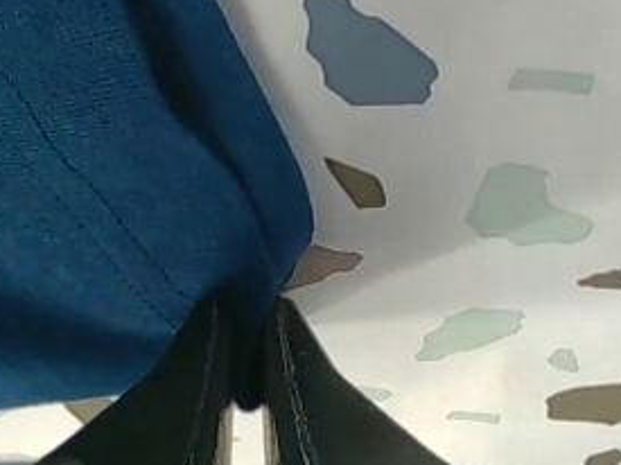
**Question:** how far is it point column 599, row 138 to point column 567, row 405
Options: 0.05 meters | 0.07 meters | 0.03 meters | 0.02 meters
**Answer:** 0.07 meters

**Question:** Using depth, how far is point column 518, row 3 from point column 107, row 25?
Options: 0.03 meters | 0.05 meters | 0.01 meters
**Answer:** 0.05 meters

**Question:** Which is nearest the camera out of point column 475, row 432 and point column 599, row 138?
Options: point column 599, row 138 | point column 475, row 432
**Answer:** point column 599, row 138

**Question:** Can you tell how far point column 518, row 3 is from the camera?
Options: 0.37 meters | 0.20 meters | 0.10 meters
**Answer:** 0.10 meters

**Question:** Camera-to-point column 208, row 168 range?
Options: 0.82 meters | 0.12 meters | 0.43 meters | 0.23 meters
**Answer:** 0.12 meters

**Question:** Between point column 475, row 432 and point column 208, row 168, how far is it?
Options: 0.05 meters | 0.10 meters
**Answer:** 0.10 meters

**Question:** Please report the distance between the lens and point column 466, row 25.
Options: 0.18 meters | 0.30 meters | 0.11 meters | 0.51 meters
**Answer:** 0.11 meters

